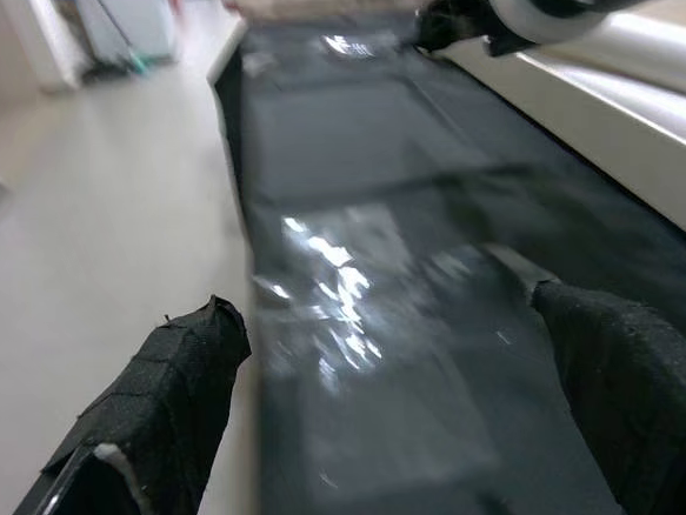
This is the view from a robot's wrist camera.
depth of the point at 322,323
A rough figure will do. Don't use digits. -> Twenty centimetres.
What's the distance from my viewpoint to the point at 443,262? A rough figure will do. Don't use digits. -> Twenty-three centimetres.
In this picture, how far from the camera is the point at 398,243? A rough figure will do. Don't use digits. -> Twenty-five centimetres.
Estimate depth: the point at 500,122. A rough figure will do. Don't use digits. -> Thirty-six centimetres.
Is it the case that the point at 470,272 is closer to the camera than the point at 573,124? -> Yes.
What depth does the camera see the point at 420,356 at? A rough figure will do. Don't use digits. -> Eighteen centimetres.
